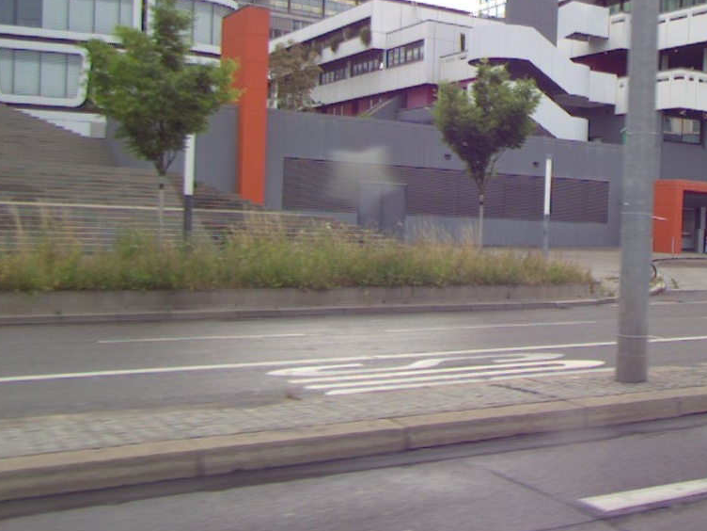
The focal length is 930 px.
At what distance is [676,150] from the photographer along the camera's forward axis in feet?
168

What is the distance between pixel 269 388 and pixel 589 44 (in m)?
52.1

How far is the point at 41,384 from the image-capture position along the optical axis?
9073mm

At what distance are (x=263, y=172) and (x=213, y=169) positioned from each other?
213cm

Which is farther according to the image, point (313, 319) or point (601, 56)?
point (601, 56)

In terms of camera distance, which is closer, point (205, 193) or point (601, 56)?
point (205, 193)

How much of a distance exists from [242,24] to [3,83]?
19.4m

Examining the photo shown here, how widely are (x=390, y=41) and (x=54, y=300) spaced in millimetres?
63929

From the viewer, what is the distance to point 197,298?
1819 centimetres

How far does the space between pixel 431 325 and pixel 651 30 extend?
7666 mm

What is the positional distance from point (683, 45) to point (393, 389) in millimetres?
52192

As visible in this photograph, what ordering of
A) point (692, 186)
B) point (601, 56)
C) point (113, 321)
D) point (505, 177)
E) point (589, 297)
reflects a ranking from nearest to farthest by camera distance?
1. point (113, 321)
2. point (589, 297)
3. point (505, 177)
4. point (692, 186)
5. point (601, 56)

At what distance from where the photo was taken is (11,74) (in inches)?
2089

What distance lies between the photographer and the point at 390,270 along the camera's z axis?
20161 millimetres

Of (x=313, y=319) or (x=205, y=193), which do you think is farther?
(x=205, y=193)

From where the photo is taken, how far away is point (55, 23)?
53.0 metres

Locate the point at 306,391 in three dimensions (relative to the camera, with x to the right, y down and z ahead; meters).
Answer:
(-0.35, 0.96, 7.57)

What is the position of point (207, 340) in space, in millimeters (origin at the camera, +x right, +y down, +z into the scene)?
(-1874, 943, 12715)

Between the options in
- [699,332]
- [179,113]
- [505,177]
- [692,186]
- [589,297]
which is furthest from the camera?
[692,186]

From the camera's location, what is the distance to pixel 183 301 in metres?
17.7

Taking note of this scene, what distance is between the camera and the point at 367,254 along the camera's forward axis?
801 inches

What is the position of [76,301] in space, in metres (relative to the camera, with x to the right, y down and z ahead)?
(-4.78, 0.59, 17.31)

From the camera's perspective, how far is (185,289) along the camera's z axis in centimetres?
1815
